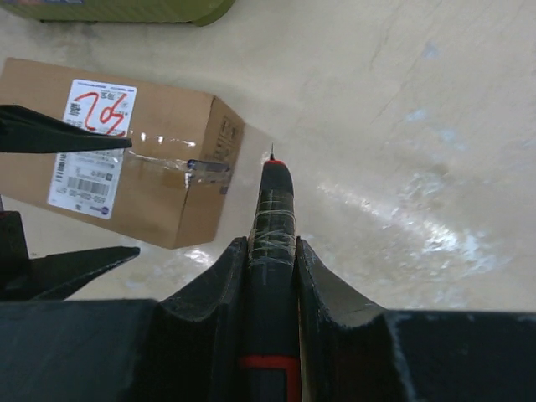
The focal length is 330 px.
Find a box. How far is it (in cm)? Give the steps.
Pixel: (157, 192)
Edges: (99, 225), (126, 78)
Size in the image = √((126 - 99)² + (225 - 78)²) = 149 px
Actual size ≈ 14.5 cm
Depth = focal length × actual size / size in the image = 330 × 14.5 / 149 = 32.1 cm
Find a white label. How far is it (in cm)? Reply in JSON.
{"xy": [99, 108], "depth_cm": 32.1}
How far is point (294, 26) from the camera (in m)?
0.378
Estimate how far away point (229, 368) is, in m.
0.083
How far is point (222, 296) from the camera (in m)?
0.084
